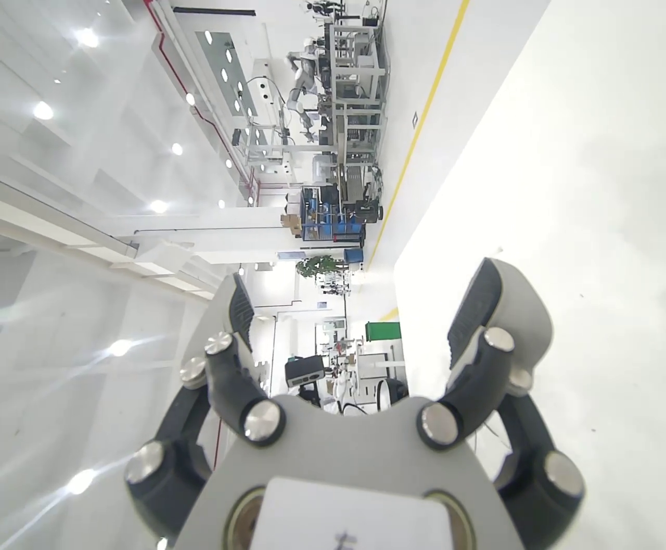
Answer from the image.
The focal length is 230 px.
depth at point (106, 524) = 327 cm
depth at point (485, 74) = 134 cm
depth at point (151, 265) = 466 cm
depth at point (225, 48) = 505 cm
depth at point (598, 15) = 18 cm
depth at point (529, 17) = 104 cm
